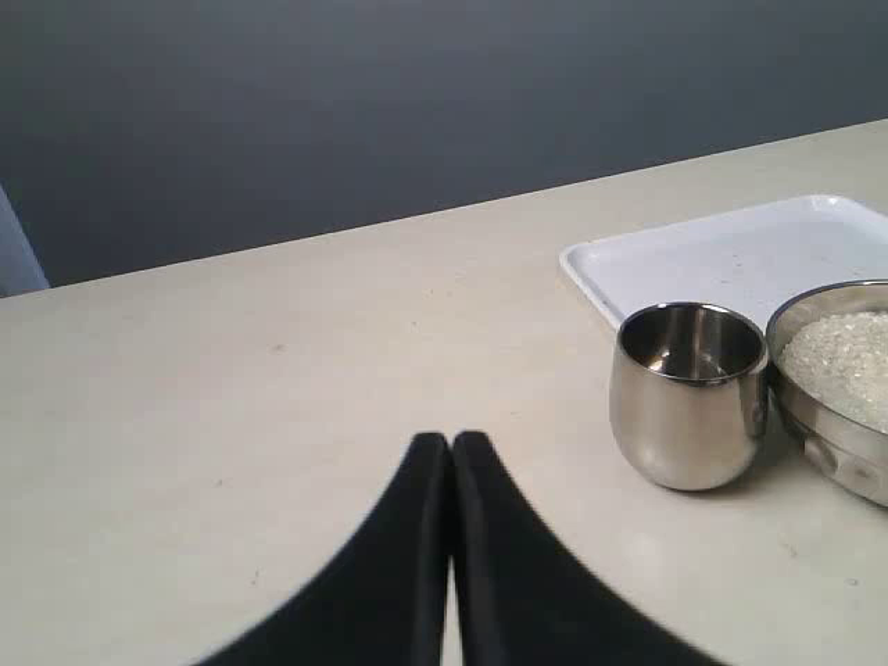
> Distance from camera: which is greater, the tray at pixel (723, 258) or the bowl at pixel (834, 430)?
In this photo, of the tray at pixel (723, 258) and the bowl at pixel (834, 430), the more distant one is the tray.
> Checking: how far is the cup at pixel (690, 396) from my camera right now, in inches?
In this image, the depth of the cup at pixel (690, 396) is roughly 12.7 in.
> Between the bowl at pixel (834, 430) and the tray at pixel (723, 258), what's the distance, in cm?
The bowl at pixel (834, 430) and the tray at pixel (723, 258) sit about 27.5 cm from each other.
